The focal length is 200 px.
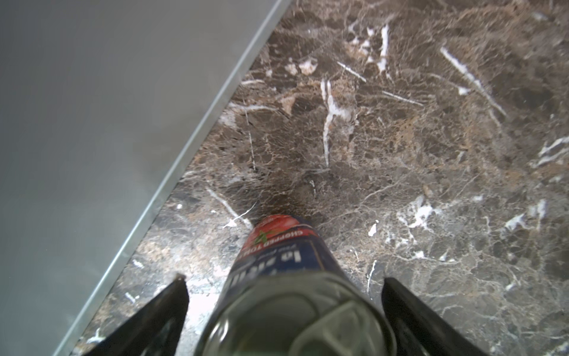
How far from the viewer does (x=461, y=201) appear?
0.183m

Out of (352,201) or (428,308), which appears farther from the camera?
(352,201)

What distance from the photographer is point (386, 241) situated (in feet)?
0.589

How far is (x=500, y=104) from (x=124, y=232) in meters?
0.352

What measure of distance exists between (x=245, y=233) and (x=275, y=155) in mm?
69

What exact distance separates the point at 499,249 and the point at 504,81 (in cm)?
14.6

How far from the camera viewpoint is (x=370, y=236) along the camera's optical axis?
0.587ft

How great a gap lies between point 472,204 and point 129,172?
11.99 inches

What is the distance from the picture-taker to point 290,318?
0.067 metres

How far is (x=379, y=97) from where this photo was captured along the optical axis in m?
0.179

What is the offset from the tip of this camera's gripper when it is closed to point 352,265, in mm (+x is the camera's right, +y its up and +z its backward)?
(62, -24, -84)

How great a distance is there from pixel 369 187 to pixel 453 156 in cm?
8.4

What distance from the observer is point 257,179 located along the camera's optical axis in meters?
0.174

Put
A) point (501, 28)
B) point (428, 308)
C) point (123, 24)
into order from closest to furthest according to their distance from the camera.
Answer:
point (428, 308) < point (123, 24) < point (501, 28)

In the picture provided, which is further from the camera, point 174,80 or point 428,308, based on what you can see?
point 174,80

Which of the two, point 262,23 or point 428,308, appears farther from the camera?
point 262,23

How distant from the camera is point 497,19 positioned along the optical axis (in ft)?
0.607

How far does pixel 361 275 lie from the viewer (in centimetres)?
17.8

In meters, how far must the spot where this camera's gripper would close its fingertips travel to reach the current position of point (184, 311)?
0.047

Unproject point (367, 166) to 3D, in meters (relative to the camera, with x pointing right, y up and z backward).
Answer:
(0.075, 0.008, -0.179)

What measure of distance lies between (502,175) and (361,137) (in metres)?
0.138

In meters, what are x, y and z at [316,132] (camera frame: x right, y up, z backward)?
(0.029, 0.036, -0.176)

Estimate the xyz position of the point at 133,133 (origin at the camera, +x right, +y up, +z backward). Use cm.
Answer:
(-12.5, 3.3, -16.6)

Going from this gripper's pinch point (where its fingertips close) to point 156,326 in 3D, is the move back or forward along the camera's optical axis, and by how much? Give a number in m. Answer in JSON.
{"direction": "back", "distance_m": 0.021}

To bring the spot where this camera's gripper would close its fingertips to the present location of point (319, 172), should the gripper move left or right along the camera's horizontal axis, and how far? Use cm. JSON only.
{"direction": "right", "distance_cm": 3.2}

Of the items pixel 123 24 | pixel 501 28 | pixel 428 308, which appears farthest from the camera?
pixel 501 28

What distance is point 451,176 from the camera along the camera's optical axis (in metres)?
0.183
